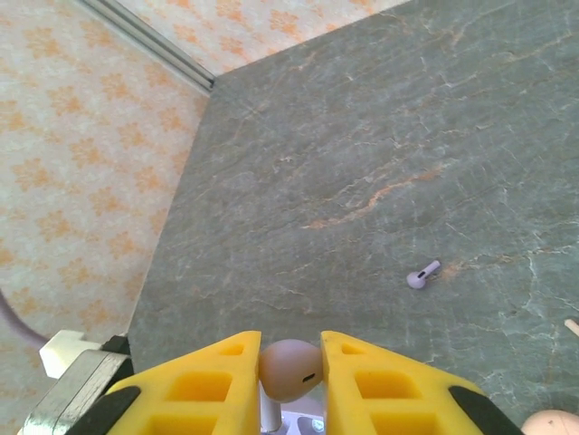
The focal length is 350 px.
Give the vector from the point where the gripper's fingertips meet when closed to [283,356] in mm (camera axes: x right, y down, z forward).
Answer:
(-3, 0, -7)

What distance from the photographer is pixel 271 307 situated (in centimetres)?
43.2

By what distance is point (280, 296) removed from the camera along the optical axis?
428mm

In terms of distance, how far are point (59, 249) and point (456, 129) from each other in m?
0.67

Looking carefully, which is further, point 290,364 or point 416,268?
point 416,268

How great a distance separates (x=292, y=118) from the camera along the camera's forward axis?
533 mm

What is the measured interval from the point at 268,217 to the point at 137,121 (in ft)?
1.35

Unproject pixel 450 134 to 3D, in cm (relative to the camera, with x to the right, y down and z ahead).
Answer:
(15.8, -8.0, 35.2)

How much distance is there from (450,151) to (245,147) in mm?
341

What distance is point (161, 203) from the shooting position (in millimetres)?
765

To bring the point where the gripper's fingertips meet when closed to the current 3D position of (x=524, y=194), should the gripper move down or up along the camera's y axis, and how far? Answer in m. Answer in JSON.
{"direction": "up", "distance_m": 0.052}

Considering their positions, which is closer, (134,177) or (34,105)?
(34,105)

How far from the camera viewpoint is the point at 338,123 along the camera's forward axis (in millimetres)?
463

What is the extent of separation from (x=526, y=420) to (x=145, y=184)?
713 millimetres

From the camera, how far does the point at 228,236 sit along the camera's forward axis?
21.20 inches

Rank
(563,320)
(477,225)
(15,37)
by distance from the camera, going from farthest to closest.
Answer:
(15,37)
(477,225)
(563,320)

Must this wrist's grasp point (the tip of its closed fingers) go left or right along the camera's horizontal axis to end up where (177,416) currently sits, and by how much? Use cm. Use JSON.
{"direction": "left", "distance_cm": 1.9}

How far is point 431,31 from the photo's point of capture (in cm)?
41.3

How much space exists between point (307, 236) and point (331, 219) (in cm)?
3.8

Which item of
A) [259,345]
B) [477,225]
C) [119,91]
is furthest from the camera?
[119,91]

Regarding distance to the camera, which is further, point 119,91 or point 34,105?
point 119,91

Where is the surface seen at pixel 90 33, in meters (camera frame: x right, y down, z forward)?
(-0.374, -0.335, 0.648)

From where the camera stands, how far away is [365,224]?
1.257 ft

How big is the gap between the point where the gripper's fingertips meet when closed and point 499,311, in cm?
24.6

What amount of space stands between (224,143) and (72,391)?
0.53m

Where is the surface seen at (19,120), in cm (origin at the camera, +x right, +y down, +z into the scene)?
(-45.4, -15.5, 58.1)

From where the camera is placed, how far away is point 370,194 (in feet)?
1.29
